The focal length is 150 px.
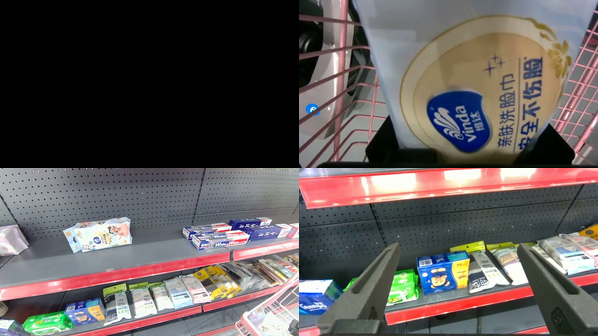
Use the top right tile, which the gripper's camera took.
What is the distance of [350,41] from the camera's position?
519 millimetres

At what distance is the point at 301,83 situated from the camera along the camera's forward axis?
528 millimetres

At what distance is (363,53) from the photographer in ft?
1.86

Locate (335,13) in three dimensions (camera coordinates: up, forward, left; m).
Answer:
(0.234, 0.492, 0.370)

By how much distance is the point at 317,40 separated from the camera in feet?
1.82

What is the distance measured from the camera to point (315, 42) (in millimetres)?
551

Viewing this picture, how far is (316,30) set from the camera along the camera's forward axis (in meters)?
0.55

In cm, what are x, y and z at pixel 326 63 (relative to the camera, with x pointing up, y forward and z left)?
(7.1, 51.8, 42.1)

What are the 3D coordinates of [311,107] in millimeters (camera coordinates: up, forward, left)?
(-85, 561, 510)

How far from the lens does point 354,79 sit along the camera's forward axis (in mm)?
589

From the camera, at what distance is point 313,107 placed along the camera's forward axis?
21.99 inches

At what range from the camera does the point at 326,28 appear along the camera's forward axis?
483 mm
